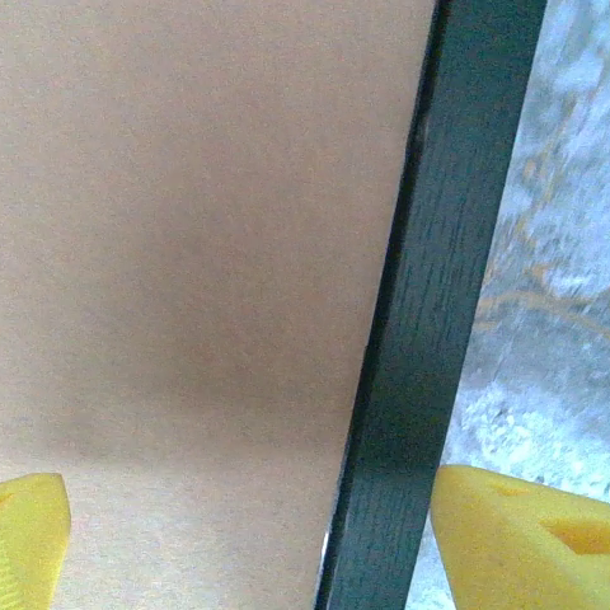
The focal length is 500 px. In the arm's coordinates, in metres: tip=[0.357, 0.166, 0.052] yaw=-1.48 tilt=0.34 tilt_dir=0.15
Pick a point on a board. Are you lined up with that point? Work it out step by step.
Board: at (116, 229)
Spot straight below the gripper: (251, 431)
Error right in the image ≈ -0.031 m
Error up in the image ≈ 0.051 m
Image right, in the arm's axes = (cos(yaw), sin(yaw)) = (cos(-1.48), sin(-1.48)) = (0.091, -0.996)
Image up, in the arm's axes = (-sin(yaw), cos(yaw)) = (0.996, 0.091)
Move = error right · image right + error up · image up = -0.031 · (0.091, -0.996) + 0.051 · (0.996, 0.091) = (0.048, 0.036) m
Goal = tip + move = (0.357, 0.166) + (0.048, 0.036) = (0.405, 0.202) m
Length of the move = √(0.048² + 0.036²) = 0.060 m
Lined up (within 0.02 m)? 0.060 ≥ 0.02, so no
